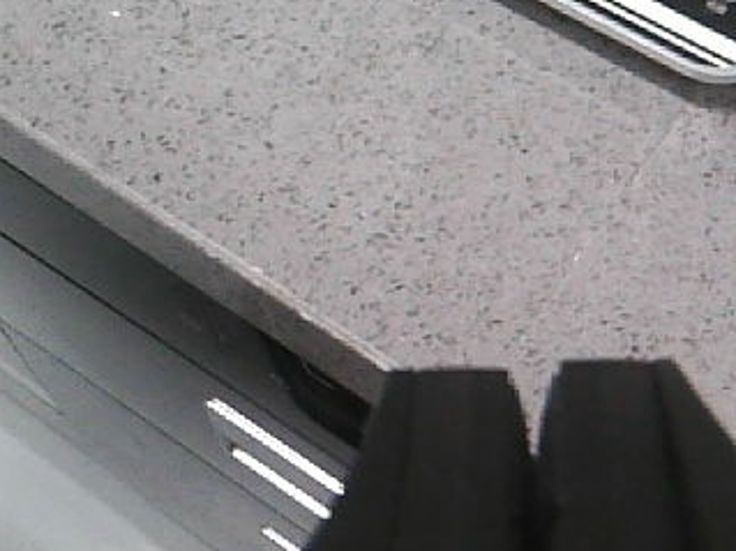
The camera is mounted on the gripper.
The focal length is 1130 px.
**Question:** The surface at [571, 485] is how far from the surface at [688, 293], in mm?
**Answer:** 260

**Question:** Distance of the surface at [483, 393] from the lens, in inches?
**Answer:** 4.1

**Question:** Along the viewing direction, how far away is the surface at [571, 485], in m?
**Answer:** 0.092

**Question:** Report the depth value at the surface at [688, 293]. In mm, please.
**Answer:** 339

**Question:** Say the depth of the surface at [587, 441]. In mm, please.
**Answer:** 98

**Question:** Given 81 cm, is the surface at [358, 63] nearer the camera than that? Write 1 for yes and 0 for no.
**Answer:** 1

